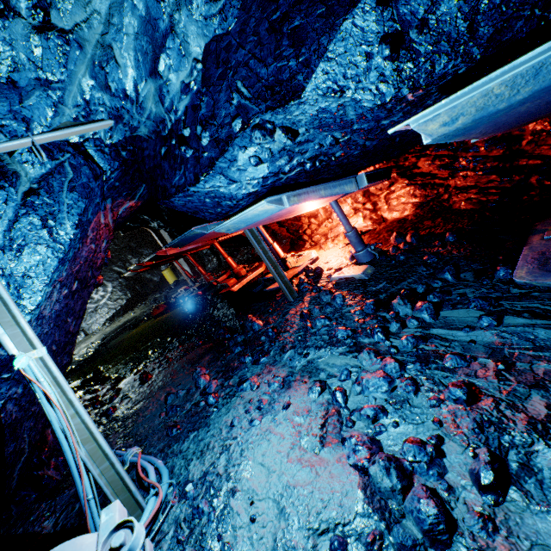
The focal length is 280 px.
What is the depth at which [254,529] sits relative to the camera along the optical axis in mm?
2191

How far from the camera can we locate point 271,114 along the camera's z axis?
229 centimetres

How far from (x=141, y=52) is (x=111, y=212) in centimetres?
226

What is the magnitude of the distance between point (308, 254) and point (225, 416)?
17.2ft

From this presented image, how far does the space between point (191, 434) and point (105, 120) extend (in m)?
3.81

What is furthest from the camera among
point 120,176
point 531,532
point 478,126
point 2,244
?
point 120,176

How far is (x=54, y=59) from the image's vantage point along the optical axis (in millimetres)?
2131

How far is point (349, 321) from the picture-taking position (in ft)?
13.6

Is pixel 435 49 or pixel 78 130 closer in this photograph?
pixel 435 49

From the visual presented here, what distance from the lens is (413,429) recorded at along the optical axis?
7.80 ft

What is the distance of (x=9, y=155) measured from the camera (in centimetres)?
255

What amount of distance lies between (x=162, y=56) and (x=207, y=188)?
1192mm

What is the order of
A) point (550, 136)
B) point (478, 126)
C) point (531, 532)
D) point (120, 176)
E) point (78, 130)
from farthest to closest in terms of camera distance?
point (550, 136) > point (120, 176) > point (78, 130) > point (478, 126) > point (531, 532)

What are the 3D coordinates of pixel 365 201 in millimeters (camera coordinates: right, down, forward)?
(2420, -2003, 7410)

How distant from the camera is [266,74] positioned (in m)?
2.09

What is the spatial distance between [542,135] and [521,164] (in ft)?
1.62

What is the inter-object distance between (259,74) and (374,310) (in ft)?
10.6

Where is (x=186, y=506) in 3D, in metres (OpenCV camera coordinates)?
(-0.86, 2.22, 2.65)

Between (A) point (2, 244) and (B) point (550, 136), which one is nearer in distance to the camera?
(A) point (2, 244)

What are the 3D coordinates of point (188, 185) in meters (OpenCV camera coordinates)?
(-1.01, -1.04, 3.18)

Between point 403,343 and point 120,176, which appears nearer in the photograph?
point 403,343

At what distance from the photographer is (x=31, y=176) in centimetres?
266

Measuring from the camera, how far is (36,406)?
3.42 metres
